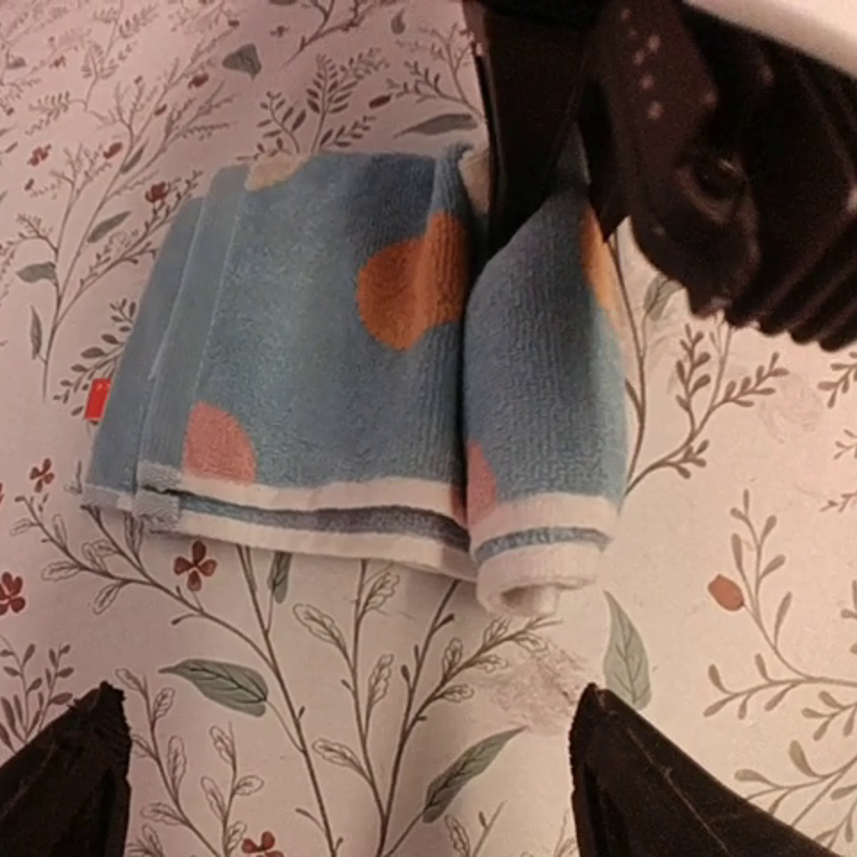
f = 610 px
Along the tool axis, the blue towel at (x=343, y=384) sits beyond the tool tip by 9.0 centimeters.
